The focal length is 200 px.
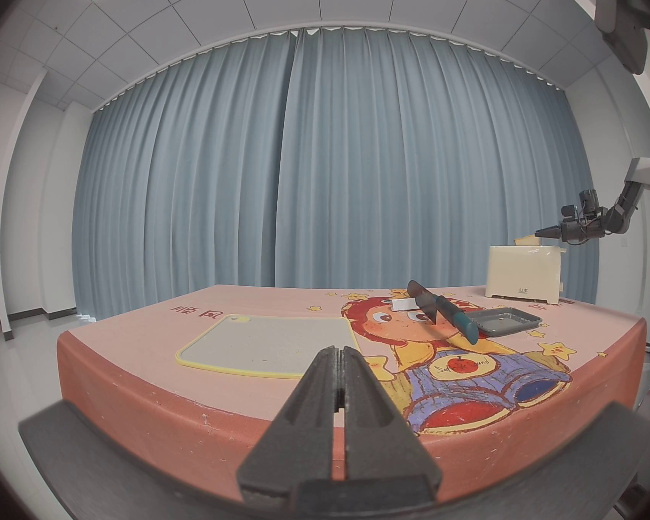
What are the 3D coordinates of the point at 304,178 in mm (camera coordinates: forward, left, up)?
(1177, 133, 506)

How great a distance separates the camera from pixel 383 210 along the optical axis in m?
1.140

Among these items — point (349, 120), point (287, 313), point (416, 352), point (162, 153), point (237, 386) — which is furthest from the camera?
point (162, 153)

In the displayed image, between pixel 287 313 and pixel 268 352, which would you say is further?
pixel 287 313

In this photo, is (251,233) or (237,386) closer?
(237,386)

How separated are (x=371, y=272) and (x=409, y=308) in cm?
74.3

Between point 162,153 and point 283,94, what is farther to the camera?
point 162,153

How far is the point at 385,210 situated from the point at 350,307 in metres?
0.830

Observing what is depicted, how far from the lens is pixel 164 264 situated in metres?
1.303

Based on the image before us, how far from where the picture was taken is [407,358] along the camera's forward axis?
0.793 ft

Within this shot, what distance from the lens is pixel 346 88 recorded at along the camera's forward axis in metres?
1.082

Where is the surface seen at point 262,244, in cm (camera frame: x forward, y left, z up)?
(118.5, 38.1, 9.3)

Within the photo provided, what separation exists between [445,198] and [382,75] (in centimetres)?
105.0

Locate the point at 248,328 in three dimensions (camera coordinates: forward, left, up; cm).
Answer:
(34.0, 13.9, -12.5)

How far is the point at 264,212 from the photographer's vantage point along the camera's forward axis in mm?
1175

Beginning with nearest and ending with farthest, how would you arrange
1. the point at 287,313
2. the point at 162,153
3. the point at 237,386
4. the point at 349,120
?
the point at 237,386 < the point at 287,313 < the point at 349,120 < the point at 162,153

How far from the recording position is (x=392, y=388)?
185 mm

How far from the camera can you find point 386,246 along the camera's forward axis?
115.4cm

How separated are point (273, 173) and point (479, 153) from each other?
4.725 ft

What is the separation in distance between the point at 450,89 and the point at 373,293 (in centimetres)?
165.3

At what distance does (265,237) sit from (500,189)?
166.4 cm

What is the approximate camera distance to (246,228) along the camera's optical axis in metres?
1.207

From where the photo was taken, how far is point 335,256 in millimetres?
1204
